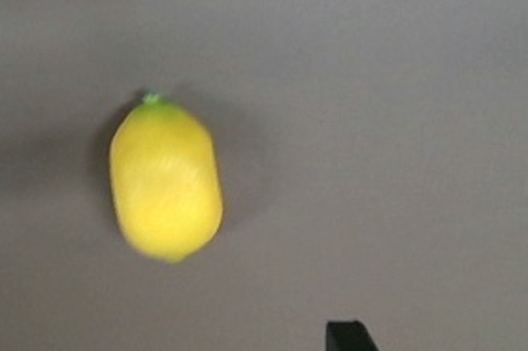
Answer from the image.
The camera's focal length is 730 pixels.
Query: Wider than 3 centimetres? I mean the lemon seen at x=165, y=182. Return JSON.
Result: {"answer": true}
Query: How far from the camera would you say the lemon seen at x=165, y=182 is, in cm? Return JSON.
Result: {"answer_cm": 37.9}
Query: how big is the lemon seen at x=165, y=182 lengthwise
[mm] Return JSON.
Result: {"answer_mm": 93}
